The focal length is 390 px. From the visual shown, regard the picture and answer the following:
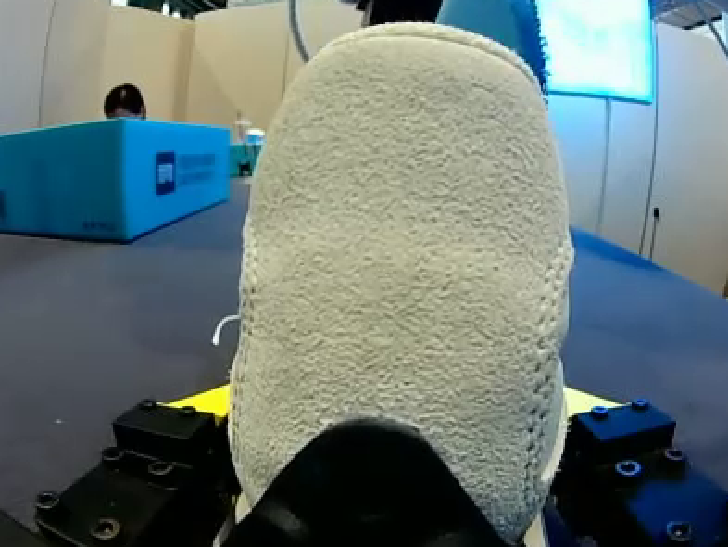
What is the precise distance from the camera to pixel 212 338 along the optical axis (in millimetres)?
218

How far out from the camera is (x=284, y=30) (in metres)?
2.173

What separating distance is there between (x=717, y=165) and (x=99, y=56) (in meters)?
4.017

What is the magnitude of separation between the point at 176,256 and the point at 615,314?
40.1 centimetres

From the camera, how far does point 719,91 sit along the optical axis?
1548 mm

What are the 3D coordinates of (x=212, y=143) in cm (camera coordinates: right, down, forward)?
(-26.8, -21.8, 61.9)

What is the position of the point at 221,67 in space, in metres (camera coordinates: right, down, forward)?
(-1.028, -1.395, 2.332)

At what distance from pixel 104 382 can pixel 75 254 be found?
265 mm

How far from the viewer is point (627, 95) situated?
4.020 ft

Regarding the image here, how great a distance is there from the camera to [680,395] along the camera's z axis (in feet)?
0.496

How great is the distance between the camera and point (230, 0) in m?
4.610

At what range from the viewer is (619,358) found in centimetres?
19.7

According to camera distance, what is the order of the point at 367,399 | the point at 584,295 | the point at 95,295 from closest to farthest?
the point at 367,399, the point at 95,295, the point at 584,295

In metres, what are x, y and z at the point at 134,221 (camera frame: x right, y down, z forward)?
(-0.273, -0.054, 0.403)

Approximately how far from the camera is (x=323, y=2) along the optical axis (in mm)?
2061

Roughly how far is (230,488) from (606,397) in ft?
0.570

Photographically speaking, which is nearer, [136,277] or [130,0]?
[136,277]

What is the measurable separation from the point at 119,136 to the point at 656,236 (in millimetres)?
2647

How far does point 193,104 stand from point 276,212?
9.606 feet

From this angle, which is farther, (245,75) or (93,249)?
(245,75)

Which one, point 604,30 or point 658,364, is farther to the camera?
point 604,30

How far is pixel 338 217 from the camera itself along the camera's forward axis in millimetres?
59

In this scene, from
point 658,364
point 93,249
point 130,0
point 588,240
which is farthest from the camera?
point 130,0
